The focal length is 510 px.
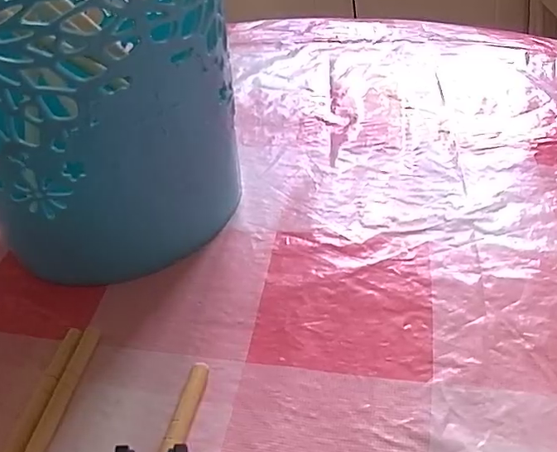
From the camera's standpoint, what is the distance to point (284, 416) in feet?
0.426

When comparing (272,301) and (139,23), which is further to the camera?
(272,301)

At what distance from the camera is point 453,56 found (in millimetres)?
291

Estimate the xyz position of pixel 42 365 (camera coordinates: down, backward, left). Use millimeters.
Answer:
(44, -146, 75)

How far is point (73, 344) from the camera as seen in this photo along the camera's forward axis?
0.151 meters

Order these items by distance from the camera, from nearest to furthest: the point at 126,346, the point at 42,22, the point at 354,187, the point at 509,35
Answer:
the point at 42,22
the point at 126,346
the point at 354,187
the point at 509,35

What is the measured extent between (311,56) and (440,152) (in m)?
0.117

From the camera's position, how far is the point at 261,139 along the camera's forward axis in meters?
0.234

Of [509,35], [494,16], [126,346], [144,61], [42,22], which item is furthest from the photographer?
[494,16]

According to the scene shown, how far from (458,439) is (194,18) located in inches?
5.23

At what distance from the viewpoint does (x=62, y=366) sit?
145mm

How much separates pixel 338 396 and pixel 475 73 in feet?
0.719

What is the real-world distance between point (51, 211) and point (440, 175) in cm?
14.9

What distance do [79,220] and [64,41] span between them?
0.061 m

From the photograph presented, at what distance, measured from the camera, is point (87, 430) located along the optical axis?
12.8 cm

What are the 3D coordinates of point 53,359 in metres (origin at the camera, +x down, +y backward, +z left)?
(0.042, -0.148, 0.072)

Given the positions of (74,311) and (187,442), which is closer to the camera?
(187,442)

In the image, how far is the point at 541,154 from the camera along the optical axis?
0.214 metres

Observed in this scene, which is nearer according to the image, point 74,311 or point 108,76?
point 108,76

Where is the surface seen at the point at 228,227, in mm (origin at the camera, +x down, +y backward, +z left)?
(1, -189, 18)

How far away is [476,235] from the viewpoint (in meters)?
0.178

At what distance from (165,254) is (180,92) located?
0.193 feet

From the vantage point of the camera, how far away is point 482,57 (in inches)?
11.36
